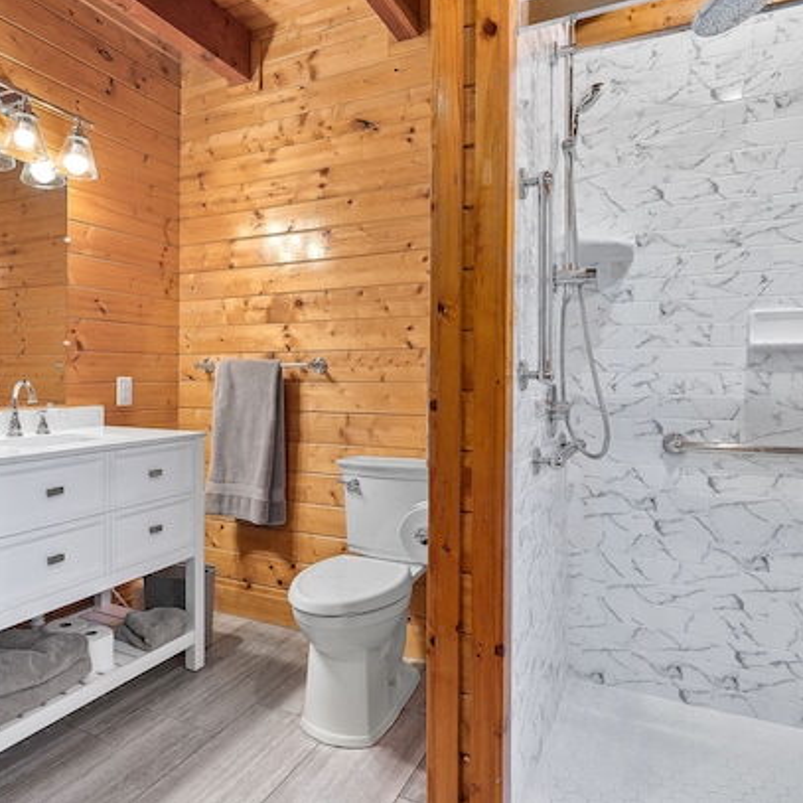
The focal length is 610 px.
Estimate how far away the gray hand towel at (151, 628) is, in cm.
225.6
